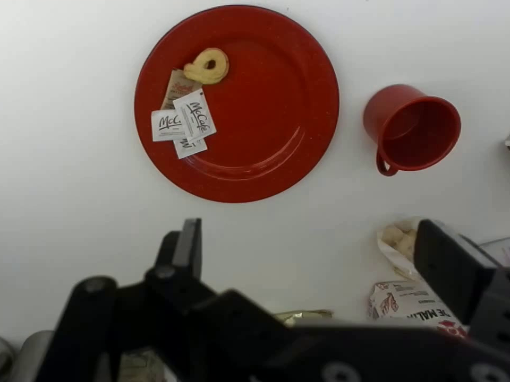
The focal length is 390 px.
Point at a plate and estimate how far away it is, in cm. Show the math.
Location: (265, 100)
Edge pixels: (134, 99), (338, 108)
Size in pixels = sqrt((338 - 134)^2 + (108 - 99)^2) = 204 px
Real size: about 26.0 cm
Depth = focal length * real size / size in pixels = 390 * 26.0 / 204 = 49.7 cm
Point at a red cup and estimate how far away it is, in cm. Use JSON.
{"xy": [384, 114], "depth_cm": 45.9}
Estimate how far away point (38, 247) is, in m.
0.640
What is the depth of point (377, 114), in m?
0.479
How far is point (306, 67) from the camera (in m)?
0.477
